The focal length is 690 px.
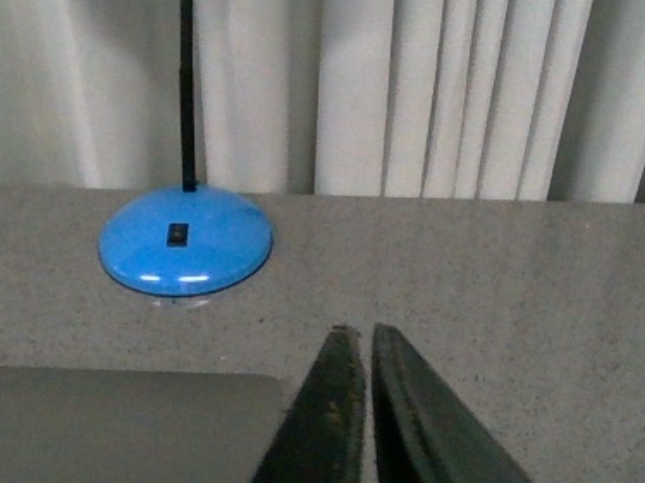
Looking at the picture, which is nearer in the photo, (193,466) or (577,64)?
(193,466)

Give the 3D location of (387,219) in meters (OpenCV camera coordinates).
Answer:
(0.058, -0.021, 0.617)

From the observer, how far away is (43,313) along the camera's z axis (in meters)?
0.495

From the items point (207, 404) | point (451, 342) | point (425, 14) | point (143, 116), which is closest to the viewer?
point (207, 404)

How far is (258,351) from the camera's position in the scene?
18.59 inches

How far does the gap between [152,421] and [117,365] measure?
0.209ft

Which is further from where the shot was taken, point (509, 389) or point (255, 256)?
point (255, 256)

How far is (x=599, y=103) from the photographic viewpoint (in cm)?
62.0

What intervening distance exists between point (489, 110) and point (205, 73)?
0.247m

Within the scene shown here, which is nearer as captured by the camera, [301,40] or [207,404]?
[207,404]

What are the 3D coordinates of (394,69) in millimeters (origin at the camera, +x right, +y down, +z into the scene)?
(60, -145, 570)

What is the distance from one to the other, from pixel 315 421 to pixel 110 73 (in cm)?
56.8

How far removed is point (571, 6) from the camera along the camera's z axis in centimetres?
52.9

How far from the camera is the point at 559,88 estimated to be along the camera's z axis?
577 millimetres

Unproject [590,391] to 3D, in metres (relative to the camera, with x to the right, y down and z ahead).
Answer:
(0.172, 0.096, 0.455)

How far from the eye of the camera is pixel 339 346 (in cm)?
9.1

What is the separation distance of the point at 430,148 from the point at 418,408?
55.7 centimetres

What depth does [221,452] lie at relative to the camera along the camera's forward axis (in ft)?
1.297

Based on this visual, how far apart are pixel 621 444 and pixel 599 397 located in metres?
0.037

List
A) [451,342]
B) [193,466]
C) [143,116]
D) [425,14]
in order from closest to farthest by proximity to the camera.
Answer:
[193,466] < [451,342] < [425,14] < [143,116]

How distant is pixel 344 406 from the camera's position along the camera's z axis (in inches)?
3.11

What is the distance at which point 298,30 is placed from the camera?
58.0 cm

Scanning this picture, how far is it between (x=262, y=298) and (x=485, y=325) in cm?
16.4
